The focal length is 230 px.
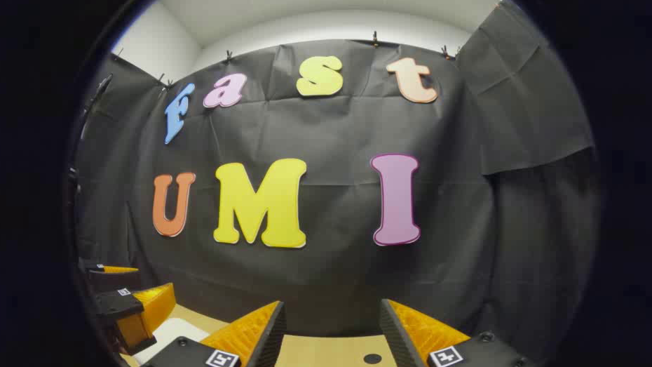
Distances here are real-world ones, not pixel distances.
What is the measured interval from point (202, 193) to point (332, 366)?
0.825m

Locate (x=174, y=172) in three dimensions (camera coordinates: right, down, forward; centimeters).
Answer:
(-65.5, -8.3, 85.3)

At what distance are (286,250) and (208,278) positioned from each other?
36.8 centimetres

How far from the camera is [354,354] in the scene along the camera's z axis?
0.526 metres

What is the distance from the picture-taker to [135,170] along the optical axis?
2.975 feet

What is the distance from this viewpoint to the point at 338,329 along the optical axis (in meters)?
0.647

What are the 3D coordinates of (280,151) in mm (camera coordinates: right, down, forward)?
(-153, -128, 780)

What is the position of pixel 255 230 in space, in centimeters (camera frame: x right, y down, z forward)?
(-23.8, 17.2, 73.5)

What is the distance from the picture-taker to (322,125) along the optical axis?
0.785m

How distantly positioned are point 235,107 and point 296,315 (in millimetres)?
929

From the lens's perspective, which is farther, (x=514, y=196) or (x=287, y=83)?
(x=287, y=83)

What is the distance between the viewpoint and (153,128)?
945 mm

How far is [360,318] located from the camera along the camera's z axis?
0.646m

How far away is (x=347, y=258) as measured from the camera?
0.682 meters

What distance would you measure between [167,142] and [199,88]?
1.098 feet

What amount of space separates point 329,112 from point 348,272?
62.0cm

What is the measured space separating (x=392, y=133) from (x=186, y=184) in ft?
2.667

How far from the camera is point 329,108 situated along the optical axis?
0.797 m

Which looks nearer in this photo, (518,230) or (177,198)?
(518,230)

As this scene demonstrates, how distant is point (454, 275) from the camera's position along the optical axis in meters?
0.638

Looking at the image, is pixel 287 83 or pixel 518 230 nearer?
pixel 518 230
